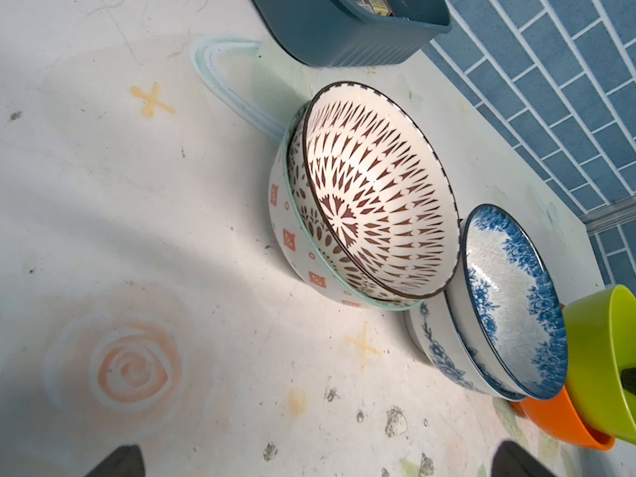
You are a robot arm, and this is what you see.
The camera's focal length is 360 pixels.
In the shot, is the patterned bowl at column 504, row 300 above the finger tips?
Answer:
Yes.
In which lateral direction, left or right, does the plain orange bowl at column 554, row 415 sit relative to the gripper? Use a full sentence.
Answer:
To line up with the plain orange bowl at column 554, row 415, the gripper must shift right.
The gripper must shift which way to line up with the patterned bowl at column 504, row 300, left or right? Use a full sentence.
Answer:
Measured against the claw, the patterned bowl at column 504, row 300 lies right.
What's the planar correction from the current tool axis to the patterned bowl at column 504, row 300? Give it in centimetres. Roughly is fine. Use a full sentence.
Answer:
The alignment correction needed for the patterned bowl at column 504, row 300 in gripper coordinates is 15 cm to the right and 8 cm down.
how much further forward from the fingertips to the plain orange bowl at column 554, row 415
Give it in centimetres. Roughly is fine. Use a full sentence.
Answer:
The forward distance from the fingertips along the gripper's pointing direction to the plain orange bowl at column 554, row 415 is 12 cm.
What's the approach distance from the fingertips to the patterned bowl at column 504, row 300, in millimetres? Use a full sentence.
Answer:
Along the tool axis, the patterned bowl at column 504, row 300 sits beyond the tool tip by 172 mm.
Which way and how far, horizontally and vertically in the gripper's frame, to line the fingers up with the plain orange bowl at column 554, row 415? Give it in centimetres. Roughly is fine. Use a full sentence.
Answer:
The sideways and vertical offset from the gripper's axis to the plain orange bowl at column 554, row 415 is 18 cm to the right and 14 cm down.
